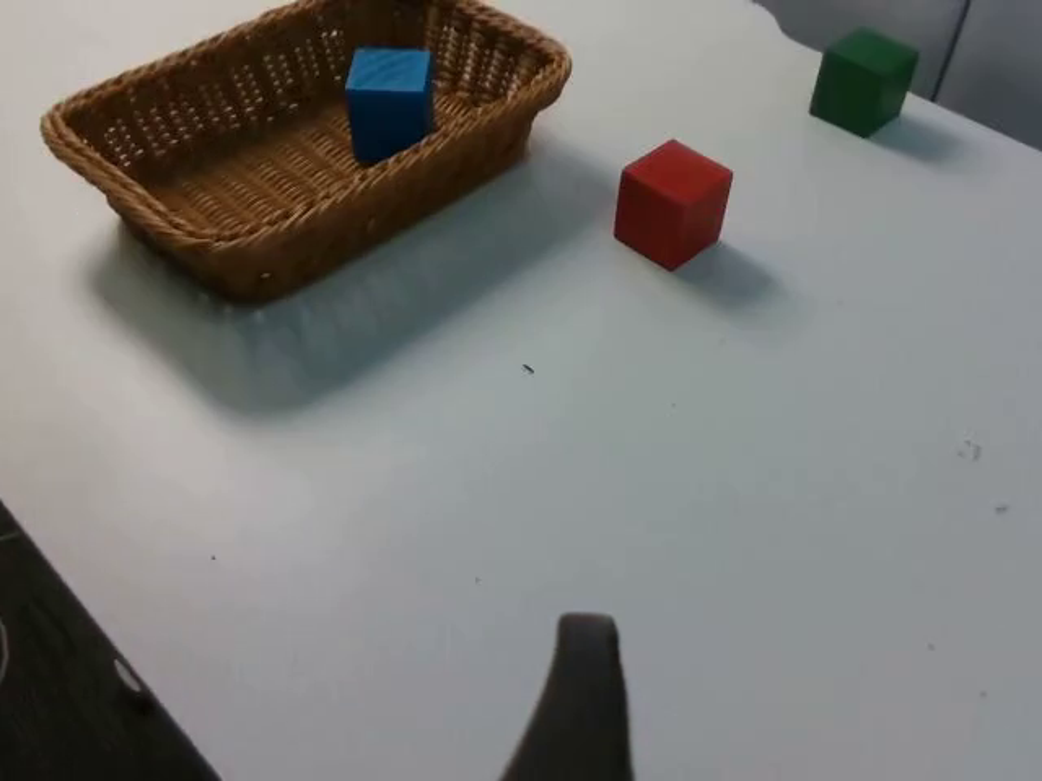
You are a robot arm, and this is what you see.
Does the green cube at column 866, row 72 span less than 0.03 m in width? Write 1 for yes and 0 for no.
0
Right or left: which way would the green cube at column 866, row 72 need to move to be horizontally centred in the frame?
Left
To place the green cube at column 866, row 72 at the red cube at column 674, row 191, would a person move it down or up in the picture?
Down
Answer right or left: where is the basket at column 215, row 145 relative to the blue cube at column 388, row 80 in the photo?
Left
